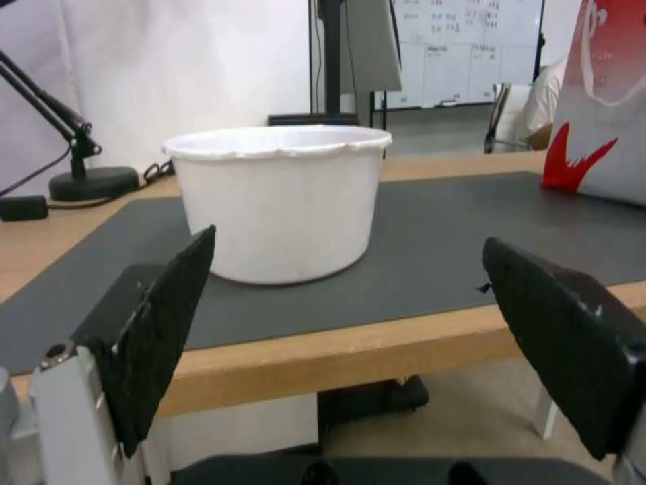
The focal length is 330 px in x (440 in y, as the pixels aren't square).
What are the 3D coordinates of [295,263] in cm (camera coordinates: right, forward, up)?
(-2.4, 29.2, -1.3)

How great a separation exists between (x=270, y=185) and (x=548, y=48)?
12.239 ft

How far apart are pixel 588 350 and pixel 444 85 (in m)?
3.138

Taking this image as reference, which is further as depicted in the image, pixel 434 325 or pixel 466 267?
pixel 466 267

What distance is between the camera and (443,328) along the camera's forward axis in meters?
0.252

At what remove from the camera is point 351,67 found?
6.333 ft

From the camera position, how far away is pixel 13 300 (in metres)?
0.281

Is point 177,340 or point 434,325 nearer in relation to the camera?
point 177,340

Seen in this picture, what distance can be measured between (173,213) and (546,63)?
3.667 m

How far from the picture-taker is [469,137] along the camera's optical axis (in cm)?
318.2

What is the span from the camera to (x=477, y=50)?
9.405 ft

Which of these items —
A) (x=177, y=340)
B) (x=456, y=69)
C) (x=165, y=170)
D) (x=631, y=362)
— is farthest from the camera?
(x=456, y=69)

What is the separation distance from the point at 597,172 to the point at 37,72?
1033mm

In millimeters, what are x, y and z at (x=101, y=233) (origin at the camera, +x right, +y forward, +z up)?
(-286, 418, 10)

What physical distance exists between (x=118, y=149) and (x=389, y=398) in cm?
108.2

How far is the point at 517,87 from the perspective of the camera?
7.196 feet

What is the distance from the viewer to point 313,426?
1069mm

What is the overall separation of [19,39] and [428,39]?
2.763m

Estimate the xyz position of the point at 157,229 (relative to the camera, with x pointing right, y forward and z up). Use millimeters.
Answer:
(-218, 429, 15)

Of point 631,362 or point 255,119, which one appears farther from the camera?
point 255,119

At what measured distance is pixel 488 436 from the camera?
1.141m

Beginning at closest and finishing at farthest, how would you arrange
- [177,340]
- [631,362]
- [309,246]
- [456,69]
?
[631,362], [177,340], [309,246], [456,69]

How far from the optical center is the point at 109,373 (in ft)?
0.234
